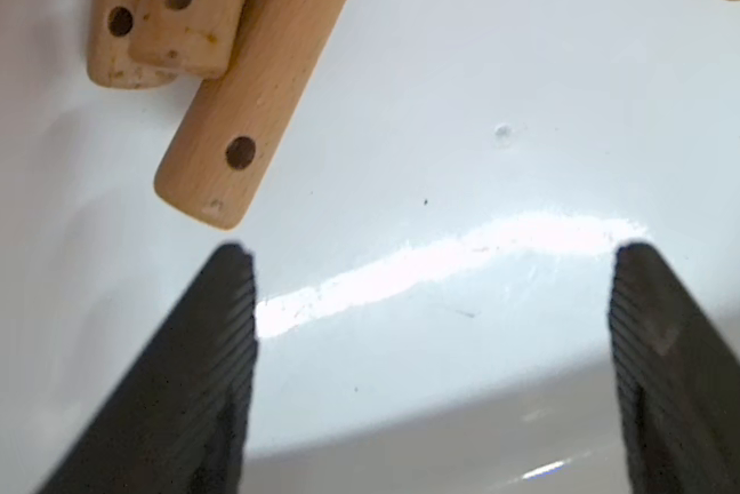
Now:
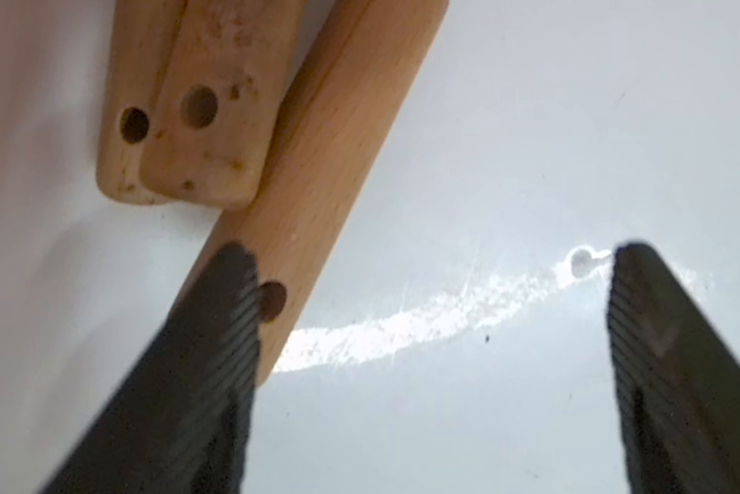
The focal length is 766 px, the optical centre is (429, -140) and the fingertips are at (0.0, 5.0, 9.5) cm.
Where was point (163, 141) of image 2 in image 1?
[150, 21]
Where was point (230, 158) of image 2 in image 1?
[205, 32]
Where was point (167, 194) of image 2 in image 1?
[154, 65]
